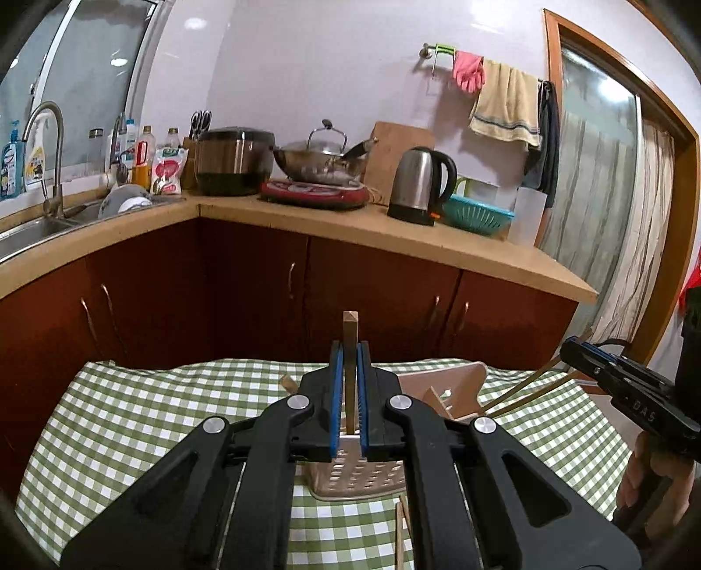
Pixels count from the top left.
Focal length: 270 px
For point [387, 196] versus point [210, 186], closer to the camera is point [210, 186].
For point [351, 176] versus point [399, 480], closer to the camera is point [399, 480].
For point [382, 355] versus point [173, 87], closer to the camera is point [382, 355].
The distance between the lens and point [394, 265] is 60.9 centimeters.
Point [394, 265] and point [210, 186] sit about 63.6 centimeters from each other.
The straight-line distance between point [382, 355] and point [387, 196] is 62.7 centimeters.
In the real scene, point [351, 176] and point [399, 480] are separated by 81.5 centimeters, point to point.
